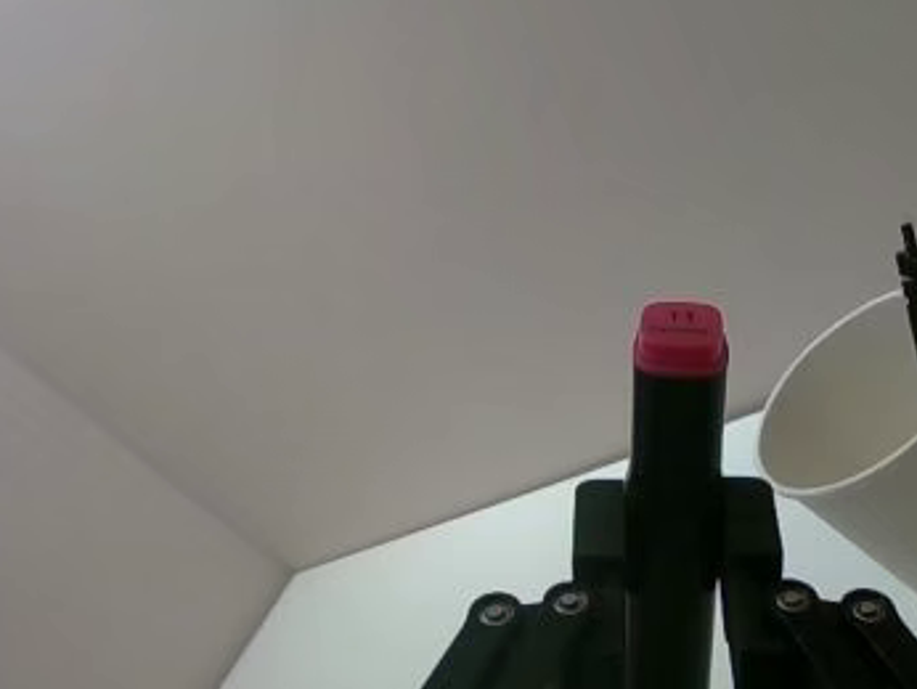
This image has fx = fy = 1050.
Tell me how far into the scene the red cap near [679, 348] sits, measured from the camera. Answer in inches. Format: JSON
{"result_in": 5.9}
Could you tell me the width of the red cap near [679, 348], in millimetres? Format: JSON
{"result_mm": 13}
